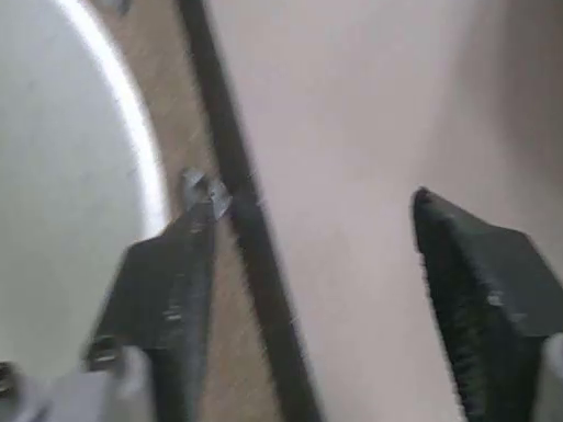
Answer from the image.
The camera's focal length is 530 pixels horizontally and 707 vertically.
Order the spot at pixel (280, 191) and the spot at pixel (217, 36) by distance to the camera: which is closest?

The spot at pixel (280, 191)

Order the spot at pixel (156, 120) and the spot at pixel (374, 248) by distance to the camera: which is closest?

The spot at pixel (374, 248)

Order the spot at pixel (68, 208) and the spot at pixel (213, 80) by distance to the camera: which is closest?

The spot at pixel (68, 208)

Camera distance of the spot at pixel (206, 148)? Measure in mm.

668 mm

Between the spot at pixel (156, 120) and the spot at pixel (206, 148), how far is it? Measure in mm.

67 mm

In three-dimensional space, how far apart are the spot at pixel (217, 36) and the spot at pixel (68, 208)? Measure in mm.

455 mm

